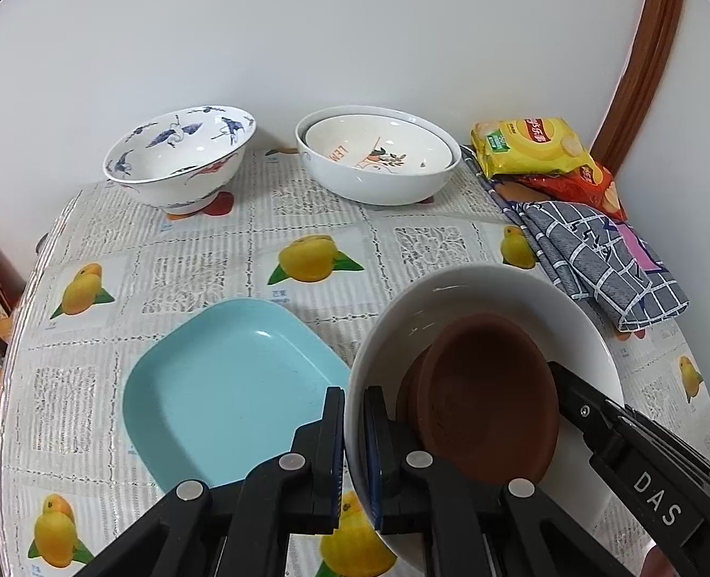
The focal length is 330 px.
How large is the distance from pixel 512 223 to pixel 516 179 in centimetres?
11.0

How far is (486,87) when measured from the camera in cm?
42.5

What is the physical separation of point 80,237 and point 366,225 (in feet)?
1.158

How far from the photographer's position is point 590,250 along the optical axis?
294mm

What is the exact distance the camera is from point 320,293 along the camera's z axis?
0.288m

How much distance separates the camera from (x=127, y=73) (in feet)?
0.928

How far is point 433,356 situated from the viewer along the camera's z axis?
4.16 inches

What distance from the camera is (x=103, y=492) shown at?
0.153 meters

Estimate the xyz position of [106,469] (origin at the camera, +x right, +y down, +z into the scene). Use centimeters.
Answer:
(-18.6, 13.0, 16.5)

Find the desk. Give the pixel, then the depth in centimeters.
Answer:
[207,267], 29.3 centimeters

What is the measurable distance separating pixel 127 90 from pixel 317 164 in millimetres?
299

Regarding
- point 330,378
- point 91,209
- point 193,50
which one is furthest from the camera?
point 91,209

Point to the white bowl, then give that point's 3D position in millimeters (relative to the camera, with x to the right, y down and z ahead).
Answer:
(470, 288), at (48, 0, 131)

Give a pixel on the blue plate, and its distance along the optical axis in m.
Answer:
(229, 390), 0.212 m

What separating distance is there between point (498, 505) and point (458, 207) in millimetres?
384

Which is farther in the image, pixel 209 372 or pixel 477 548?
pixel 209 372

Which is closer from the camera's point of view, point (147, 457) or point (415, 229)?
point (147, 457)

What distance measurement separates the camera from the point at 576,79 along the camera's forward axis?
411 millimetres

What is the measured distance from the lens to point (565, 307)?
0.409 feet

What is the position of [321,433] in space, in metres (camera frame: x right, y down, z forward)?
(-0.010, 0.041, 0.087)
